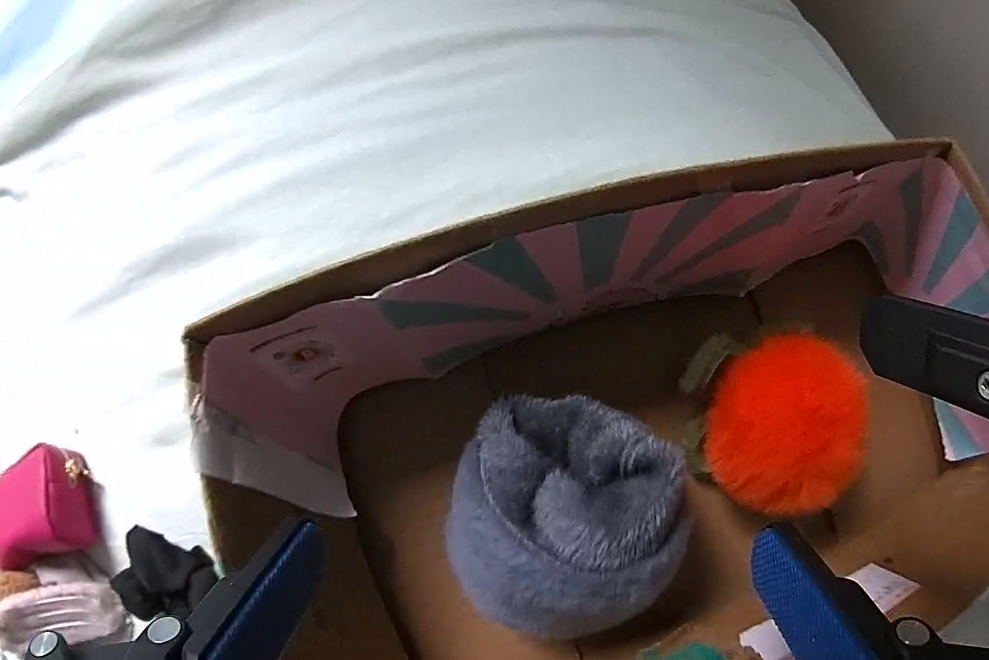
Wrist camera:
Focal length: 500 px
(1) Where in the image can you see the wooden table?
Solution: can't see any wooden table
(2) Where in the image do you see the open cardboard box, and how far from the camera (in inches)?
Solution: 582,205, 5.1 inches
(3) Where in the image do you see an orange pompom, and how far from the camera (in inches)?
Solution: 784,423, 6.2 inches
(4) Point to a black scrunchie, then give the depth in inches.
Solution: 158,572, 6.8 inches
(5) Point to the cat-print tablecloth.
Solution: not visible
